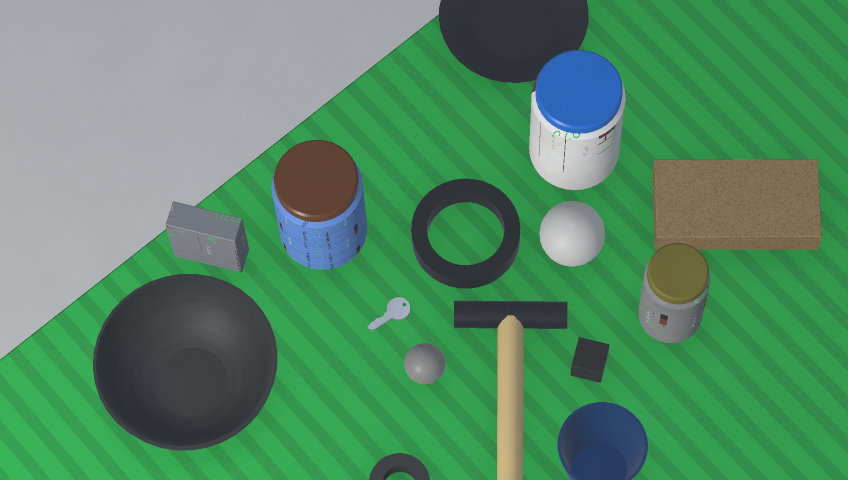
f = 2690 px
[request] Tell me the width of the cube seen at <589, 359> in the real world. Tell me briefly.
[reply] roughly 0.03 m
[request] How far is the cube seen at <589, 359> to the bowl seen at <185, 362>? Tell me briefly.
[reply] Somewhere around 0.39 m.
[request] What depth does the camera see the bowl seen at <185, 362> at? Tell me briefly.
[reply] 2.61 m, roughly.
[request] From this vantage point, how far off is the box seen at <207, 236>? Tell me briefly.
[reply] Roughly 2.58 m from the viewpoint.
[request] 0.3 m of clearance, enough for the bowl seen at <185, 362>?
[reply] Yes.
